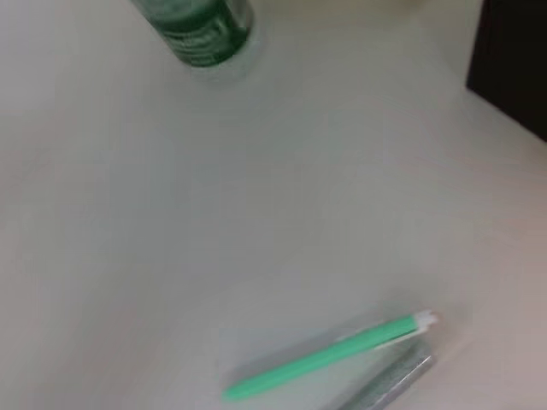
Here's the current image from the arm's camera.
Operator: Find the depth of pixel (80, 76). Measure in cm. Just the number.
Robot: 39.1
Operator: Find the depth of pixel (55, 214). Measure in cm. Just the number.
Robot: 36.4
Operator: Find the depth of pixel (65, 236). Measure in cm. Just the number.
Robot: 35.7
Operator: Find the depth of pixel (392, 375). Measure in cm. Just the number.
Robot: 28.6
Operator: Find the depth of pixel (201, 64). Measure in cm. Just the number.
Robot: 33.0
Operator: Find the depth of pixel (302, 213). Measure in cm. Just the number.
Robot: 32.3
